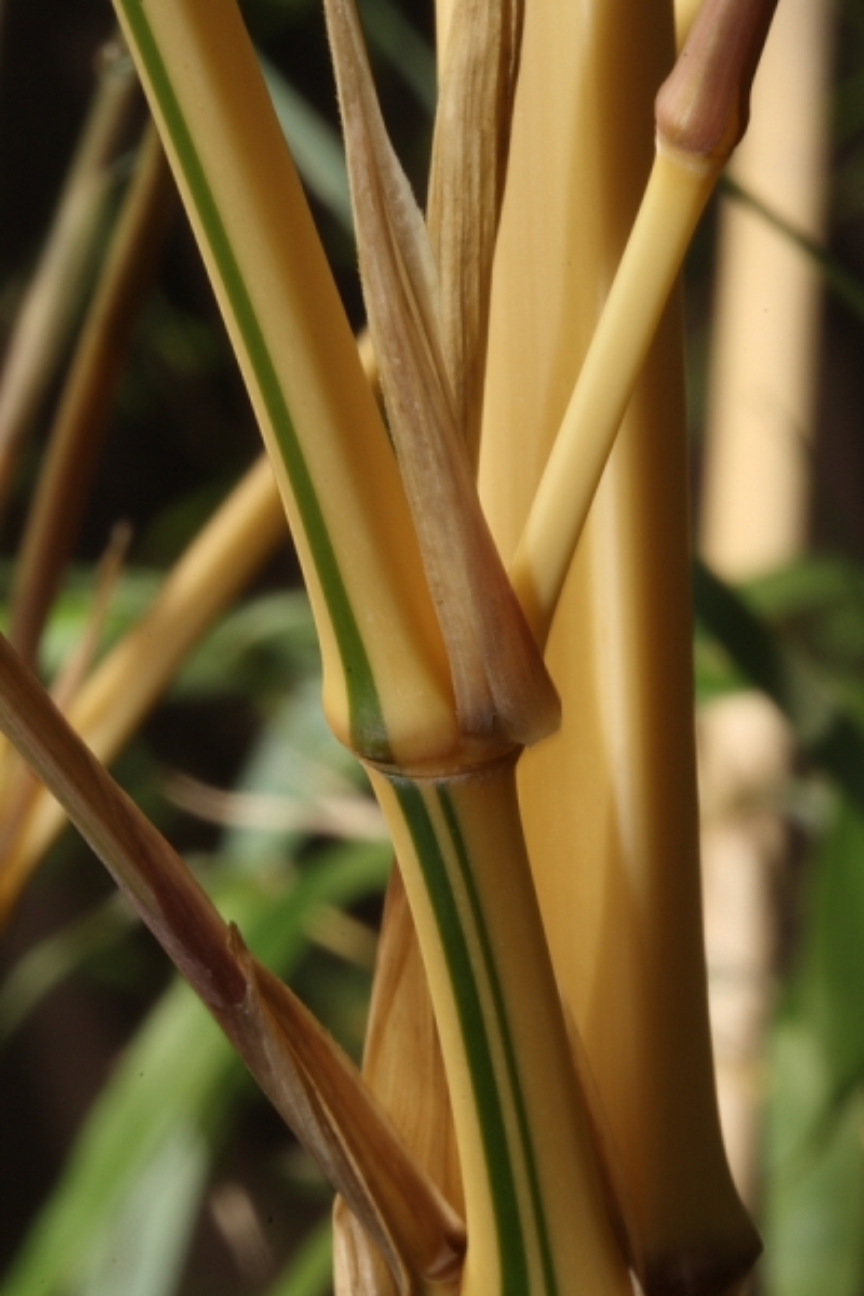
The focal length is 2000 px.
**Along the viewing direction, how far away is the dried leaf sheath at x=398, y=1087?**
roughly 283 millimetres

